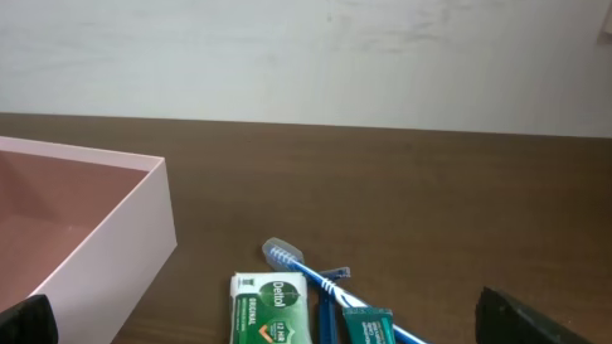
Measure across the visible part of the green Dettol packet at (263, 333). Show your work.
True size ~ 4.8 cm
Opposite edges: (232, 333), (309, 333)
Size in the image = 309 - 232 = 77 px
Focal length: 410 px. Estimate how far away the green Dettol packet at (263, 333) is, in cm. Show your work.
Depth = focal length * true size / size in the image = 410 * 4.8 / 77 = 25.6 cm
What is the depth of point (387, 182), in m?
0.476
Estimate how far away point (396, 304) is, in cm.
31.5
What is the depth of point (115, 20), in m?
0.592
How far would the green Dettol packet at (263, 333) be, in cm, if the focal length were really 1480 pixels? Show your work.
Depth = focal length * true size / size in the image = 1480 * 4.8 / 77 = 92.3 cm
